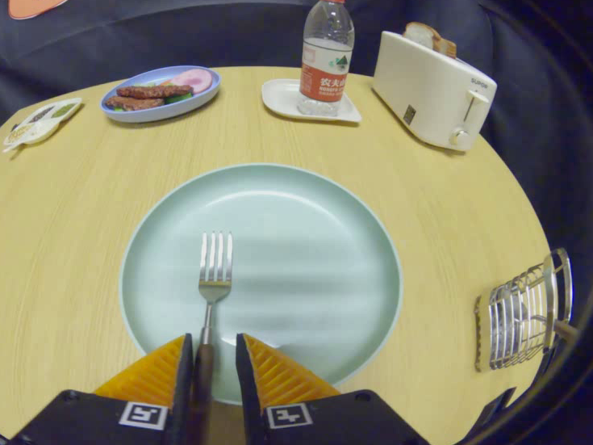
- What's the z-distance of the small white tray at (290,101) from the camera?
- Approximately 0.373 meters.
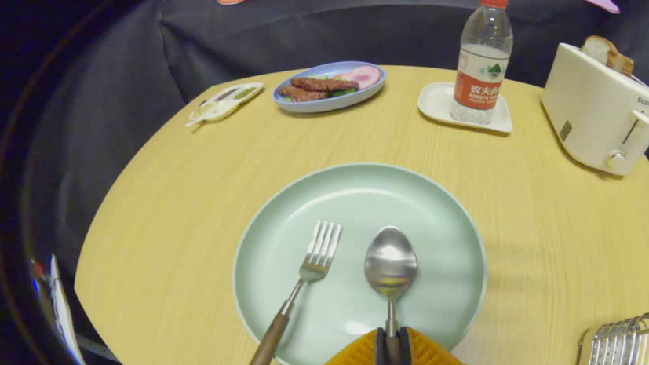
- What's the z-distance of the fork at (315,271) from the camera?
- Approximately 0.198 meters.
